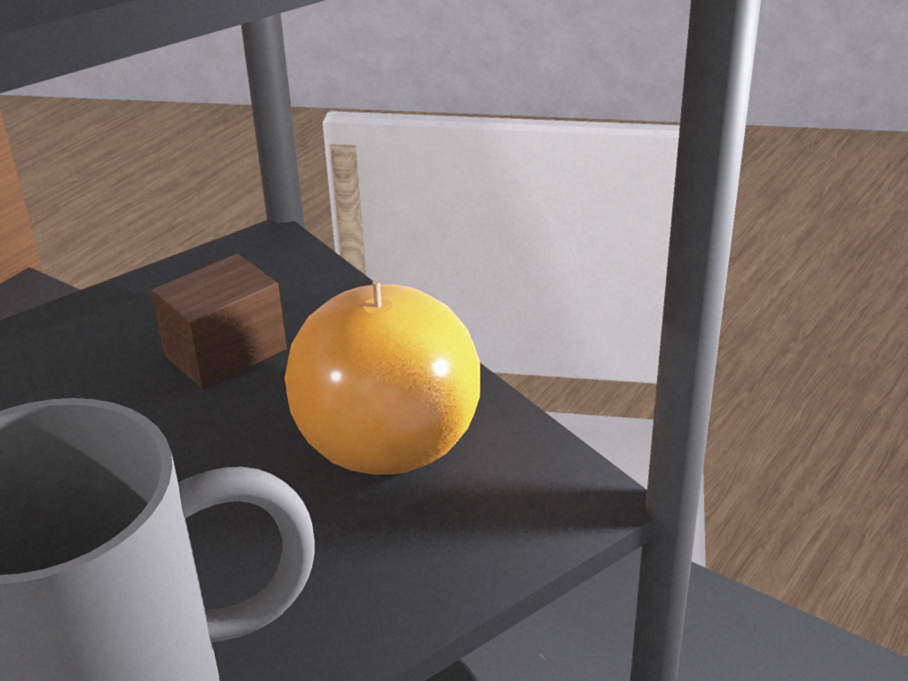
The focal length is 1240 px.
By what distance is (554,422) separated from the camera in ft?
1.65

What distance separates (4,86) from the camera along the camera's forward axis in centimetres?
23.2

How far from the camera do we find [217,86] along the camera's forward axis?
3.28 meters

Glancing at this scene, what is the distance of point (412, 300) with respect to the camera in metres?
0.46

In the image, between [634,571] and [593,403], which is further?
[593,403]

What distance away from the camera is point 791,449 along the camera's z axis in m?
2.14

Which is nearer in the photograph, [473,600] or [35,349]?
[473,600]

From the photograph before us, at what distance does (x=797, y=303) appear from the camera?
249.0 cm

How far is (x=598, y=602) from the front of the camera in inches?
29.54

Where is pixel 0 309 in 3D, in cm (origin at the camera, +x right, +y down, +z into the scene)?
(-37.4, -2.6, 102.3)

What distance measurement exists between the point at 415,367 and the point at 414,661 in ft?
0.33

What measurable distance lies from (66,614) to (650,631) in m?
0.25

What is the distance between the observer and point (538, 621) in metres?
0.74

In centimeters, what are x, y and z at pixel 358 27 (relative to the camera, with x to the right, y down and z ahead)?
(-24.0, -78.8, 312.8)

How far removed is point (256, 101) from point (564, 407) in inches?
66.53

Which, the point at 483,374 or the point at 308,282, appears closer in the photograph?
the point at 483,374

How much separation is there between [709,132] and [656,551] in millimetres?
173
